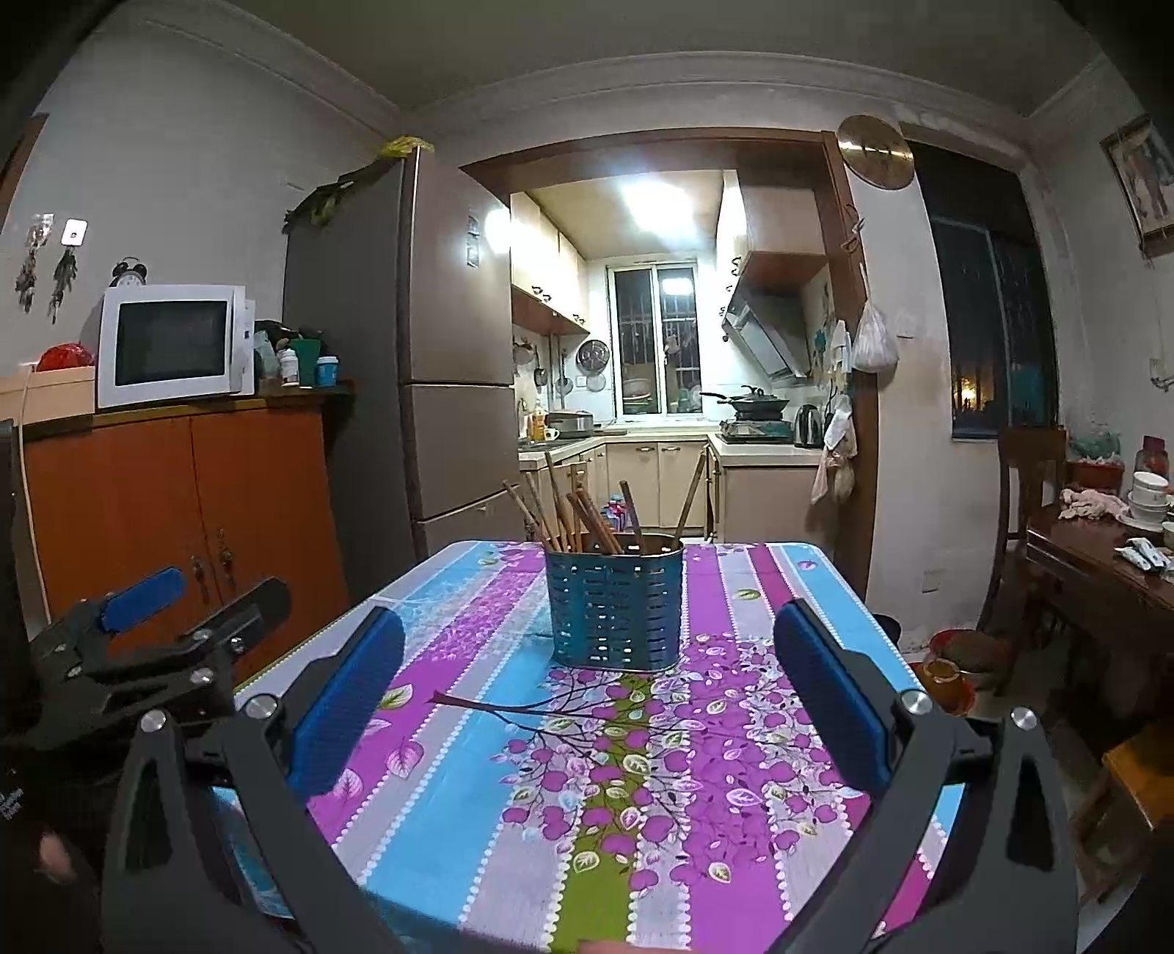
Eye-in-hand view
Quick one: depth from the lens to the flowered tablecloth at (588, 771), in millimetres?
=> 320 mm
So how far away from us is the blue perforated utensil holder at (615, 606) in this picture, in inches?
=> 18.0 in
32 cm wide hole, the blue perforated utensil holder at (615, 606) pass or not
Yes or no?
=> yes
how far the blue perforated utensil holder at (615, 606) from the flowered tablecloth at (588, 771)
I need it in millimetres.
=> 180 mm
